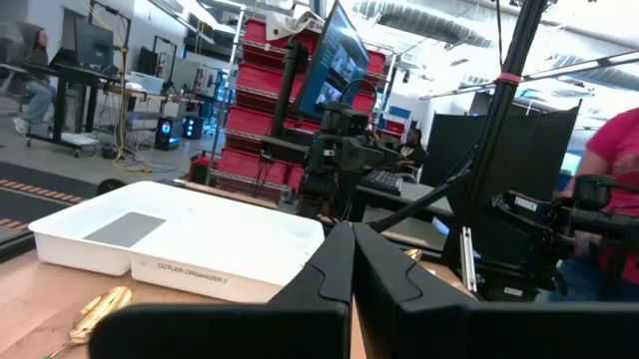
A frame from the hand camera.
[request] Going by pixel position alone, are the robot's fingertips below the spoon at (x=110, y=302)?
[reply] no
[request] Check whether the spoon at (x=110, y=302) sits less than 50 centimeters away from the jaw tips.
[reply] yes
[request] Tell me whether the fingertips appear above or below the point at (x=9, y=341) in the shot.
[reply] above
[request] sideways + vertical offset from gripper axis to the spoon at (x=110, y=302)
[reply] left: 23.3 centimeters / down: 17.7 centimeters
